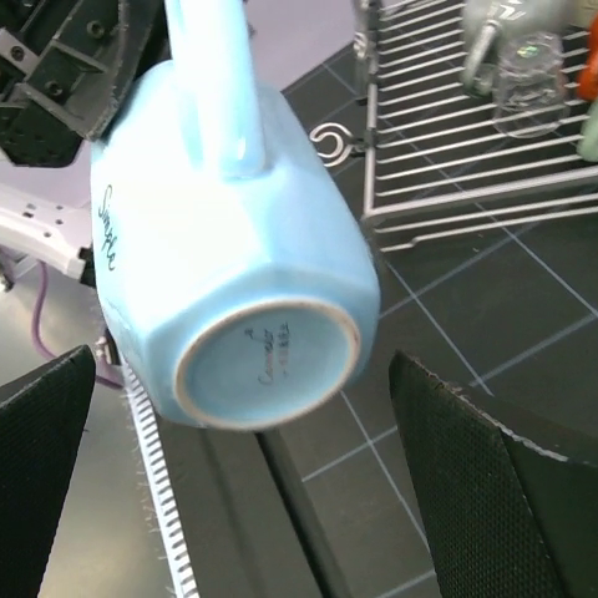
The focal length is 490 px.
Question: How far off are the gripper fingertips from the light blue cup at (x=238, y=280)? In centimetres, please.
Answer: 5.1 cm

